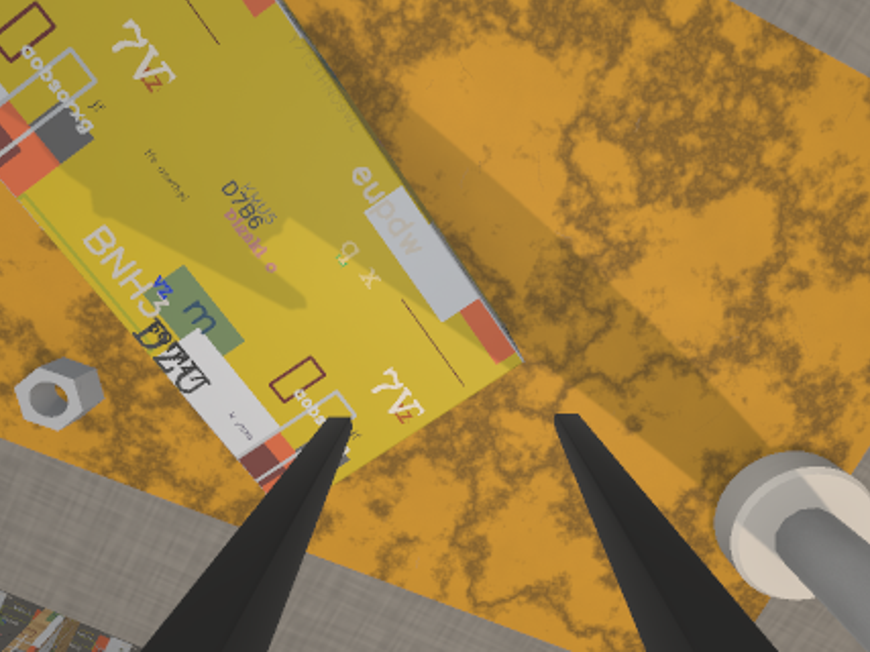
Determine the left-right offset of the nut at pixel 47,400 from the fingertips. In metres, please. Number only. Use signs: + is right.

-0.227

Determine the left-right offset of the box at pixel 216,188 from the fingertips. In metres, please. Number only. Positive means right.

-0.098

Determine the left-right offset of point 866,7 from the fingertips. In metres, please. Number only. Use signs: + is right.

0.218

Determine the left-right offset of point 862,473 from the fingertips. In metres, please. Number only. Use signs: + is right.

0.258

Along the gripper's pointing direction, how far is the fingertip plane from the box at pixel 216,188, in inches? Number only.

2.5

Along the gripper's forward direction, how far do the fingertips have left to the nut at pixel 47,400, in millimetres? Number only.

114

